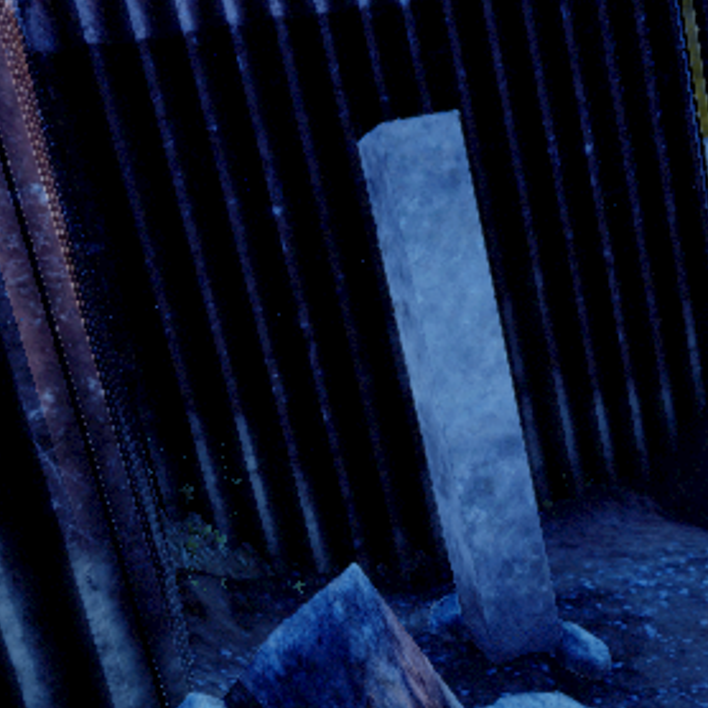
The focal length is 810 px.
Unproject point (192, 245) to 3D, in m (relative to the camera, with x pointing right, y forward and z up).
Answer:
(-1.77, 9.19, 1.16)

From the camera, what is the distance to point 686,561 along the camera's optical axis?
7880 mm

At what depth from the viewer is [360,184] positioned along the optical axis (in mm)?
9628

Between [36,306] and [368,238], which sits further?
[368,238]

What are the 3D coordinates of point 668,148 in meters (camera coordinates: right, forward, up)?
(4.11, 10.74, 2.63)

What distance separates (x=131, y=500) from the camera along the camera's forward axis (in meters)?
5.52

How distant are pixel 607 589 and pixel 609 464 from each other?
3170mm

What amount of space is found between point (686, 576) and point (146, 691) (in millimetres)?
5050

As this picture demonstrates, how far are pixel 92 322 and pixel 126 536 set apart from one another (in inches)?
74.5

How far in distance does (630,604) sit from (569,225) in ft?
16.2

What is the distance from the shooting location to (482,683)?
19.6ft

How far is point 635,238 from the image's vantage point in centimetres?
1052

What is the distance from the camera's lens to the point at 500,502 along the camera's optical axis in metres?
6.19

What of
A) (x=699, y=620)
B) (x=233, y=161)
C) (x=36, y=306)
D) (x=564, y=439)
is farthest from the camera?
(x=564, y=439)

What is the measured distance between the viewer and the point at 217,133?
9232 mm

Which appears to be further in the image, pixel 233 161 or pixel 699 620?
pixel 233 161

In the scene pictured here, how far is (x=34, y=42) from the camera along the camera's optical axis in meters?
8.78

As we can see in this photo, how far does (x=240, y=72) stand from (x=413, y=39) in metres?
2.06

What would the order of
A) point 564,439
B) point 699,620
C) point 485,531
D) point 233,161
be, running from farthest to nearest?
point 564,439, point 233,161, point 699,620, point 485,531

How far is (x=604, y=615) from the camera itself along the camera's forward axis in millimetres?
7110

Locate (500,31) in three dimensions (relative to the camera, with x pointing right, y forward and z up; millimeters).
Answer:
(1780, 10095, 3825)

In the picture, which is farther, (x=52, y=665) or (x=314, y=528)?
(x=314, y=528)

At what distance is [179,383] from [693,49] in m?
6.30
